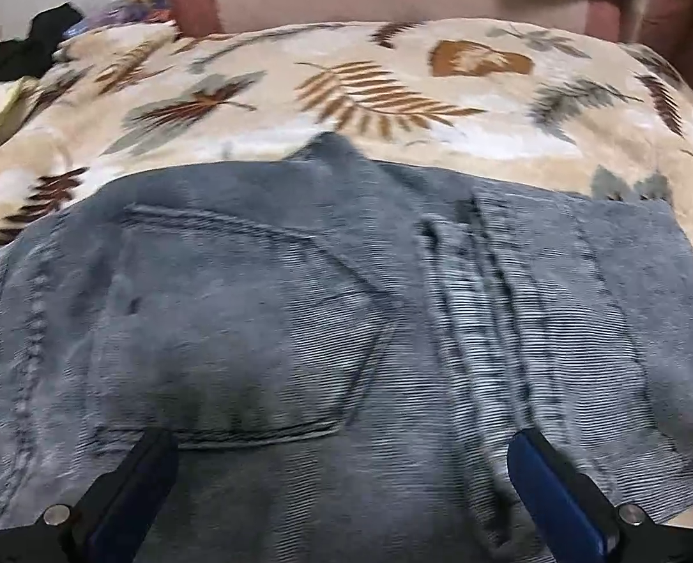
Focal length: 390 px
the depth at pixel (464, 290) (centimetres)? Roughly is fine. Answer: around 17cm
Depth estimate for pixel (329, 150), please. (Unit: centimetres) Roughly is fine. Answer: around 23cm
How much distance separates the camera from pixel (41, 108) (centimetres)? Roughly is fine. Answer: around 40cm
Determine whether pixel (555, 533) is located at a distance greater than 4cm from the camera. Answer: yes
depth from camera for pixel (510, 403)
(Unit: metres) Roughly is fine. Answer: around 0.14m
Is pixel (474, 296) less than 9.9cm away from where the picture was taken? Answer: no
